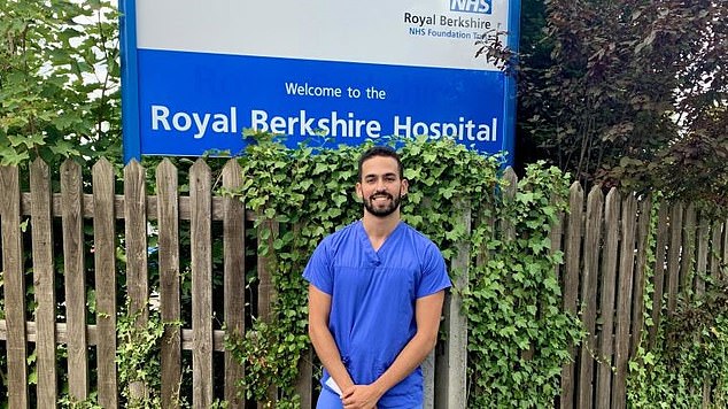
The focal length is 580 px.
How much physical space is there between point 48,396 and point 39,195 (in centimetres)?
105

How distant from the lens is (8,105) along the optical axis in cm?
292

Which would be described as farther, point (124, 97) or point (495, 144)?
point (495, 144)

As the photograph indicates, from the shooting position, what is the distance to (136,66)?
10.4 ft

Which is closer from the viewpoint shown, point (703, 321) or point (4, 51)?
point (4, 51)

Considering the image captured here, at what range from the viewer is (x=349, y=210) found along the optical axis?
9.67 ft

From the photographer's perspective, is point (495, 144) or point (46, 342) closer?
point (46, 342)

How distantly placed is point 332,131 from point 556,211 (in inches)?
54.6

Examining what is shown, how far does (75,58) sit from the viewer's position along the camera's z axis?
3.25 meters

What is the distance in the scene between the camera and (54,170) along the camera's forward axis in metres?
3.23

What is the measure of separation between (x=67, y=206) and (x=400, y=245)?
68.8 inches

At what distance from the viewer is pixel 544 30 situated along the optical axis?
3.60 meters

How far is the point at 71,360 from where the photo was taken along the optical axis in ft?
9.72

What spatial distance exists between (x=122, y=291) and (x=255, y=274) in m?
0.73

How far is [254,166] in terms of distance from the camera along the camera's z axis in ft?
9.54

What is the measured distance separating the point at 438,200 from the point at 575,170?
1.49 metres

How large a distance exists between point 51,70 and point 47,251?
1084 millimetres

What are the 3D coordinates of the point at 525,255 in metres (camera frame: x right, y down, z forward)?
(0.89, 0.28, 3.18)

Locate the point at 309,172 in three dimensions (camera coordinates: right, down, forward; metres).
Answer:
(-0.28, -0.16, 2.91)

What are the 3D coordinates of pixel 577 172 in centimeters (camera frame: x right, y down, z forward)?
(143, -21, 388)

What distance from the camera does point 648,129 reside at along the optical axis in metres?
3.63
